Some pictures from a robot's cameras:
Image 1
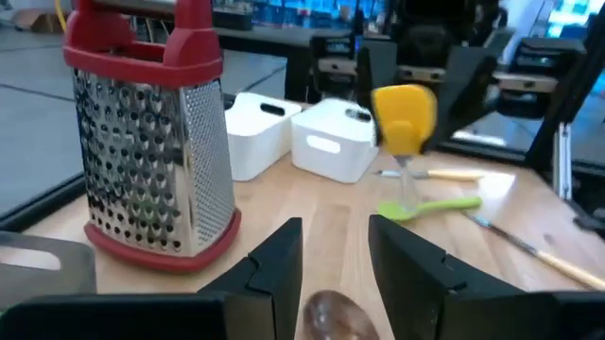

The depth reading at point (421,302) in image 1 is 68 millimeters.
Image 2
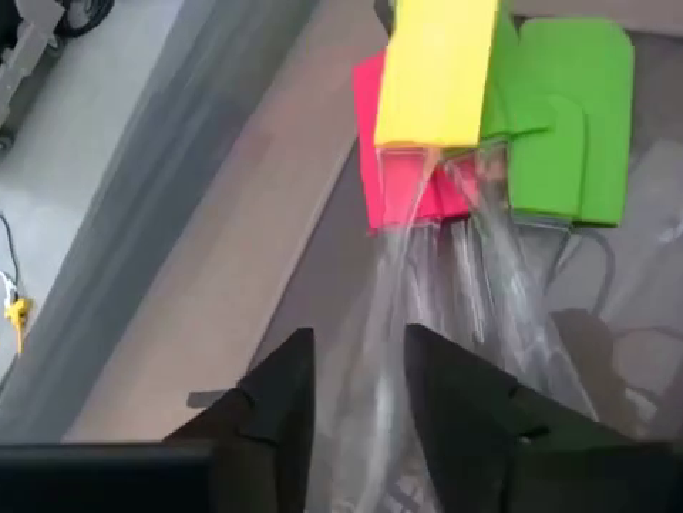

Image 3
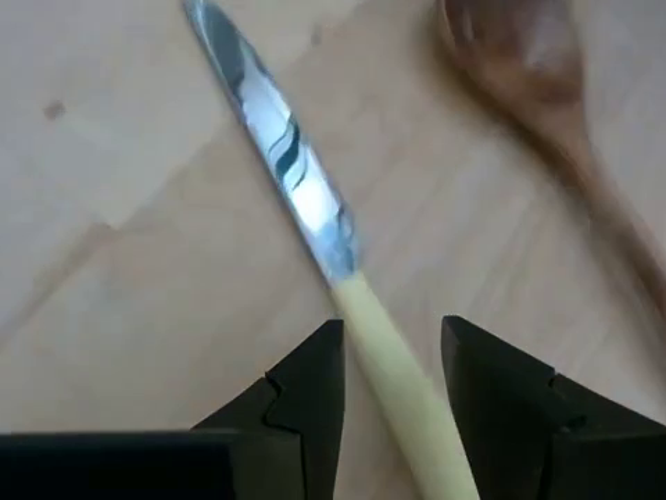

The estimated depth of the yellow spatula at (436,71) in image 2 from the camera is 119 millimeters.
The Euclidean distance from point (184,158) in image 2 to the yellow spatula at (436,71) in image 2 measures 109 millimeters.
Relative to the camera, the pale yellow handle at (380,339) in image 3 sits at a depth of 130 millimeters.
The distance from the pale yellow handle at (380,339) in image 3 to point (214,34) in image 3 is 111 millimeters.
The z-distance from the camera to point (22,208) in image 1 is 335 millimeters.
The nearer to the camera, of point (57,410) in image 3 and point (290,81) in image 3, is point (57,410) in image 3.
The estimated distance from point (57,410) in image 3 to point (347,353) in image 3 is 73 millimeters.
